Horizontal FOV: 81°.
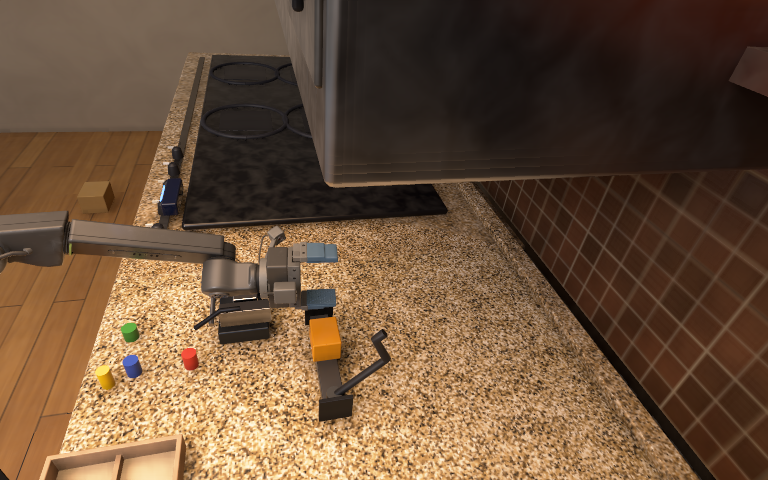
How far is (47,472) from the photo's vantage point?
0.660 m

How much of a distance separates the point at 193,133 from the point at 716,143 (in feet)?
5.321

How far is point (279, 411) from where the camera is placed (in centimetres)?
81.2

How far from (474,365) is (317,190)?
72.3 cm

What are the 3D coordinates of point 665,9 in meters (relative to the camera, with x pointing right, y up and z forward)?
(0.222, 0.182, 0.354)

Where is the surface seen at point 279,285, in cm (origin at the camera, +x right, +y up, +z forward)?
(-17.1, -7.4, 73.3)

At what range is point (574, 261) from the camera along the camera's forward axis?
112.8cm

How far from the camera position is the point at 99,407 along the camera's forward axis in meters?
0.785

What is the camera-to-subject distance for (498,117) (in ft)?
1.237

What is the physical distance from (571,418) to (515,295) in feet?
1.094

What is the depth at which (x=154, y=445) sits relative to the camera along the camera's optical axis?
2.339ft

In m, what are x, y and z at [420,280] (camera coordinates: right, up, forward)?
(0.092, -0.102, 1.132)

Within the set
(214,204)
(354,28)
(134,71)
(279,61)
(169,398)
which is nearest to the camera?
(354,28)

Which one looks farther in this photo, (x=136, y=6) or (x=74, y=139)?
(x=74, y=139)

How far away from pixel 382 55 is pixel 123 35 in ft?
12.104

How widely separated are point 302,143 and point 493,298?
2.998 ft

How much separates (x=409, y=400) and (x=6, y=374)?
1.866m

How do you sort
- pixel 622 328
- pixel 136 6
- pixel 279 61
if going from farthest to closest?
1. pixel 136 6
2. pixel 279 61
3. pixel 622 328

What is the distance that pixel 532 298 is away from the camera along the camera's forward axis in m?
1.118

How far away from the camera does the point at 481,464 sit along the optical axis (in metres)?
0.769

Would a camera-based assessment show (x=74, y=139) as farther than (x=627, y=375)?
Yes

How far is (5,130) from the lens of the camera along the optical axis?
11.160ft

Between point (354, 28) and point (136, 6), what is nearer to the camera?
point (354, 28)
